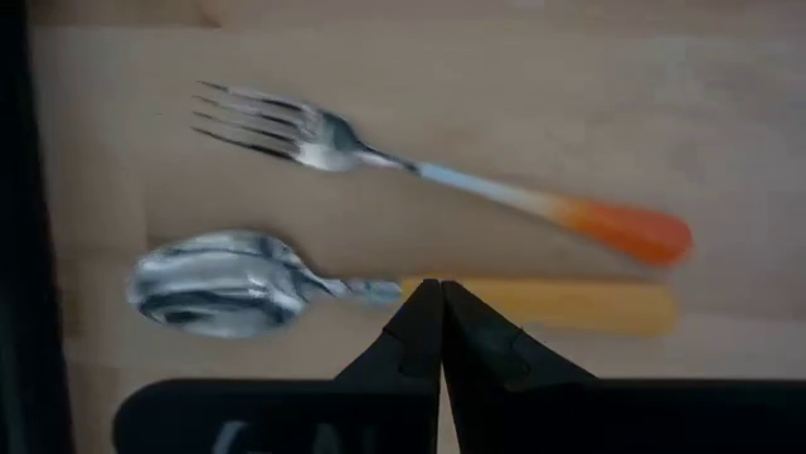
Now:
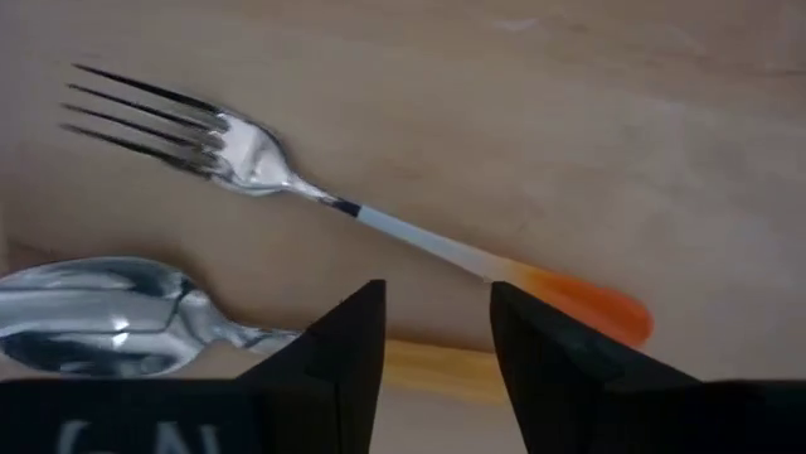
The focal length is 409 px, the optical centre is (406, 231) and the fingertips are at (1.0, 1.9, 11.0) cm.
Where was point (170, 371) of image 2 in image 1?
[283, 326]
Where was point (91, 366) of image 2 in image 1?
[216, 322]
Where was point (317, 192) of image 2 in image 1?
[389, 161]
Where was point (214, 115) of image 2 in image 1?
[301, 112]
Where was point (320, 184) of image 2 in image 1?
[390, 154]
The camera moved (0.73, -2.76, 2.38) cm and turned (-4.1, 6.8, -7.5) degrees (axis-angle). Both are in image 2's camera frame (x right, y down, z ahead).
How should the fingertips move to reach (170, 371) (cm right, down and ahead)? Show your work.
In image 1: (283, 326)
Lens distortion: small
Without the rotation = (283, 326) rotated by (4.1, -6.8, 7.5) degrees = (220, 279)
Shift in y = 279 − 371 = -92 px
Pixels from centre = 279 − 231 = 48 px
Depth = (focal length × move down − pixels from centre × move ahead) ÷ shift = (409 × (-2.76) − 48 × 2.38) ÷ (-92) = (-1128.84 − 114.24) ÷ (-92) = -1243.08 ÷ (-92) = 13.5 cm
Right of the camera = (x − centre x) × depth ÷ focal length = (170 − 406) × 13.5 ÷ 409 = -7.8 cm
Down from the camera = (y − centre y) × depth ÷ focal length = (371 − 231) × 13.5 ÷ 409 = 4.6 cm
From the fingertips = (right, down, depth) − fingertips = (-7.8, 4.6, 13.5) − (1.0, 1.9, 11.0) = (-8.8, 2.7, 2.5) cm
Between the fingers? no
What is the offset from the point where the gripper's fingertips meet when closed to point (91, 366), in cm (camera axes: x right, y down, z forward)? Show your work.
In image 1: (216, 322)
Lens distortion: small
Without the rotation = (216, 322) rotated by (4.1, -6.8, 7.5) degrees = (147, 267)
Shift in y = 267 − 366 = -99 px
Pixels from centre = 267 − 231 = 36 px
Depth = (focal length × move down − pixels from centre × move ahead) ÷ shift = (409 × (-2.76) − 36 × 2.38) ÷ (-99) = (-1128.84 − 85.68) ÷ (-99) = -1214.52 ÷ (-99) = 12.3 cm
Right of the camera = (x − centre x) × depth ÷ focal length = (91 − 406) × 12.3 ÷ 409 = -9.5 cm
Down from the camera = (y − centre y) × depth ÷ focal length = (366 − 231) × 12.3 ÷ 409 = 4.1 cm
From the fingertips = (right, down, depth) − fingertips = (-9.5, 4.1, 12.3) − (1.0, 1.9, 11.0) = (-10.5, 2.2, 1.3) cm
Between the fingers? no
